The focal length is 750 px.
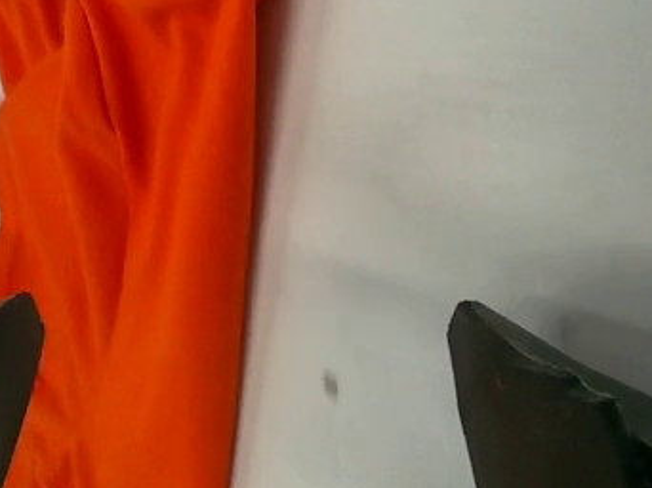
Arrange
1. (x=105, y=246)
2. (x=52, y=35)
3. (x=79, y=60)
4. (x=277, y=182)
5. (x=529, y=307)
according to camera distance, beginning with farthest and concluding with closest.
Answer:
(x=52, y=35) → (x=105, y=246) → (x=79, y=60) → (x=277, y=182) → (x=529, y=307)

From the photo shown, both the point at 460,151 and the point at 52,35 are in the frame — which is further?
the point at 52,35

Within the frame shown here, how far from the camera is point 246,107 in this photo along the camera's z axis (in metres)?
0.21

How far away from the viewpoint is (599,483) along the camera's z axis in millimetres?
83

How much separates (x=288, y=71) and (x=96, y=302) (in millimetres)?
120

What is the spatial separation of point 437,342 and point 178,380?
9.7cm

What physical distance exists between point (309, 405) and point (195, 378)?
0.04m

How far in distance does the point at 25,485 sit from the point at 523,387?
32.0cm

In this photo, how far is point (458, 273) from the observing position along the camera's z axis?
0.17 m

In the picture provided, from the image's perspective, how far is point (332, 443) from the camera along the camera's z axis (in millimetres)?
202

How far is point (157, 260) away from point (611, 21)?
156 mm

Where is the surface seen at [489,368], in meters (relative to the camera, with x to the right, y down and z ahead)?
(0.026, 0.020, 0.125)

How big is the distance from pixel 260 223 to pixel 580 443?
0.15 meters

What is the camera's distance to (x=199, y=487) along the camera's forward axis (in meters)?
0.24

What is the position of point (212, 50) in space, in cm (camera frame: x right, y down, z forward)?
(-3.3, -5.6, 21.4)

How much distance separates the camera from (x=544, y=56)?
0.495 ft

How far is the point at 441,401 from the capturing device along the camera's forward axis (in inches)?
6.84

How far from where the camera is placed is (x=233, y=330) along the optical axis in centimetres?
22.9

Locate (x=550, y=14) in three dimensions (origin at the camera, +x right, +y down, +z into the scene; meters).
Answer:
(0.044, -0.045, 0.150)

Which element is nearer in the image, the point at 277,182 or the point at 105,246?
the point at 277,182

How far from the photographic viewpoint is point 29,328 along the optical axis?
138 millimetres

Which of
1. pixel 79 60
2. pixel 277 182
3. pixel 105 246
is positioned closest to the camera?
pixel 277 182

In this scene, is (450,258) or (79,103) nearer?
(450,258)
